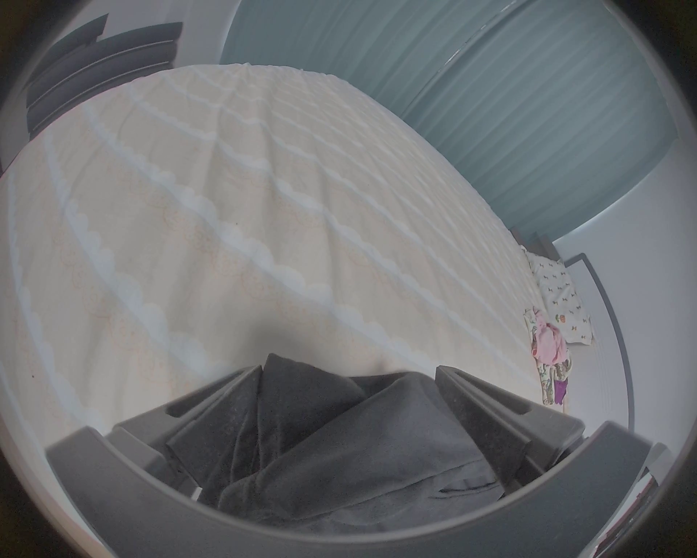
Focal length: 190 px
The depth at the surface at (338, 250) is 16.7 cm.
Looking through the camera, the surface at (465, 356) is about 20.2 cm away.
Measured from the camera, the surface at (200, 235) is 11.0 cm away.
The actual distance between the surface at (465, 356) and the surface at (243, 351) is close to 23.8 cm.
Measured point to point, the surface at (213, 138) and the surface at (338, 250) are 18.8 cm apart.
